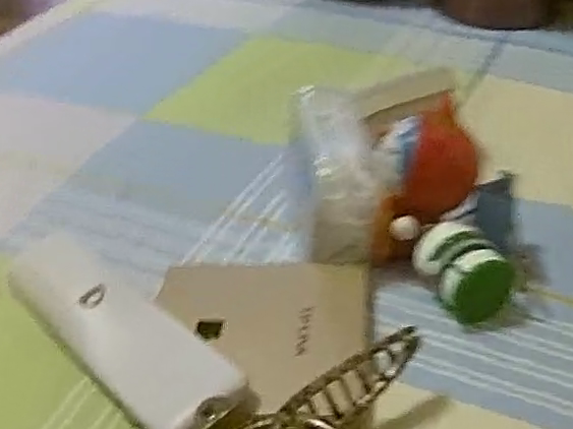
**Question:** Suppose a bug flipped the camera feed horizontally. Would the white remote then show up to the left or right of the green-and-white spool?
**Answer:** right

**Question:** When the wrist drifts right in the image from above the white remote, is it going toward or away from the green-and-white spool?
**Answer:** toward

